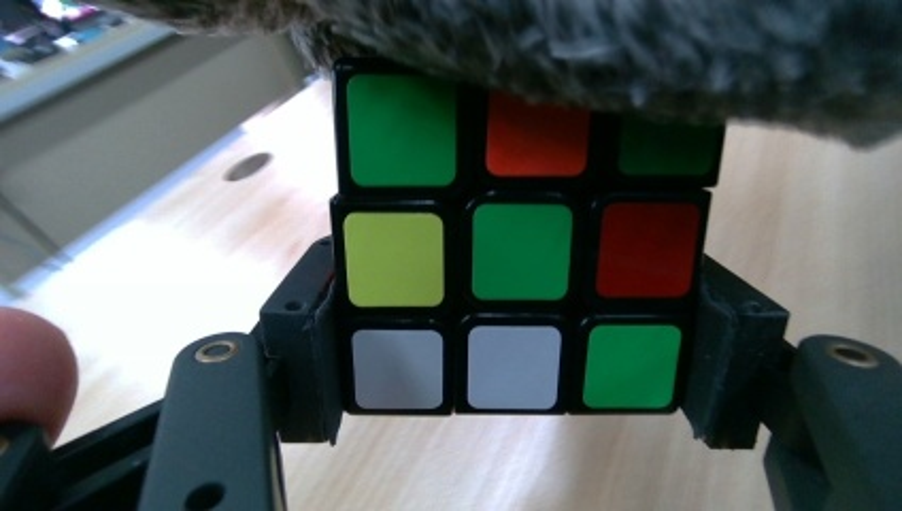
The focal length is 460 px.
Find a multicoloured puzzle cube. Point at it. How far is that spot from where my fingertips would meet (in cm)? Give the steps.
Where the fingertips would meet: pixel (491, 263), depth ≈ 11.2 cm
Multicoloured puzzle cube: pixel (515, 245), depth ≈ 7.7 cm
Ahead = object depth - fingertip depth = 7.7 - 11.2 = -3.5 cm
Right of the fingertips ≈ 0.1 cm
Down from the fingertips ≈ -0.4 cm
Straight-line distance = √(ahead² + right² + down²) = √((-3.5)² + 0.1² + (-0.4)²) = 3.5 cm
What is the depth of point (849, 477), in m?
0.050
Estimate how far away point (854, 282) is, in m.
0.174
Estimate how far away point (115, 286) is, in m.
0.353
